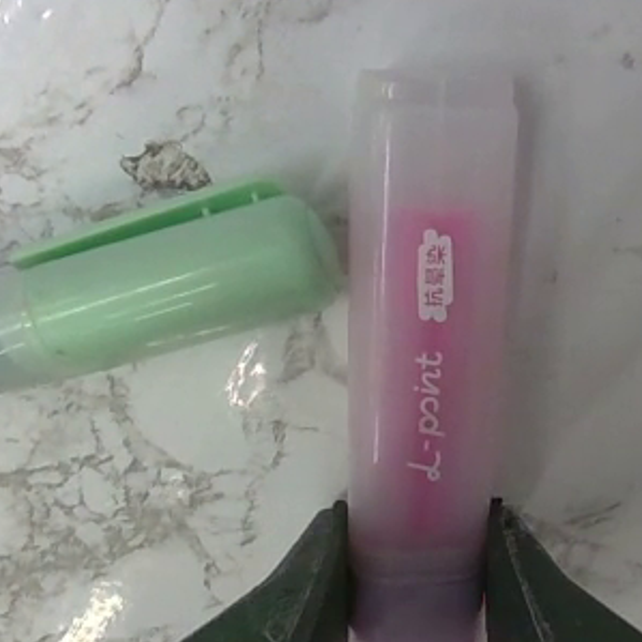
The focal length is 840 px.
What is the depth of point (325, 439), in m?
0.14
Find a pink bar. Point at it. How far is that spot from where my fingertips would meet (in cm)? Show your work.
Where the fingertips would meet: at (419, 534), depth ≈ 14.9 cm
Pink bar: at (436, 134), depth ≈ 11.3 cm
Forward = object depth − fingertip depth = 11.3 − 14.9 = -3.6 cm
Right of the fingertips ≈ 0.3 cm
Down from the fingertips ≈ -5.9 cm
Straight-line distance = √(forward² + right² + down²) = √((-3.6)² + 0.3² + (-5.9)²) = 6.9 cm
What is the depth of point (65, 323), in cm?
11.4
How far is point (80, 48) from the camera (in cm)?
11.8
